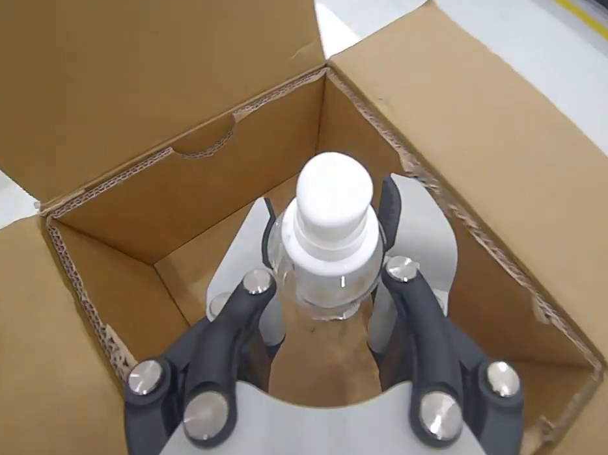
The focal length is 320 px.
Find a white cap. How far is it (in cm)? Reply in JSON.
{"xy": [329, 226], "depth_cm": 7.6}
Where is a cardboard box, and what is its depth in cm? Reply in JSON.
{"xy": [135, 62], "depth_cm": 17.5}
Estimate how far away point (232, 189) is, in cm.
31.9
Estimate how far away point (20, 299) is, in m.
0.164
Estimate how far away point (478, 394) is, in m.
0.066
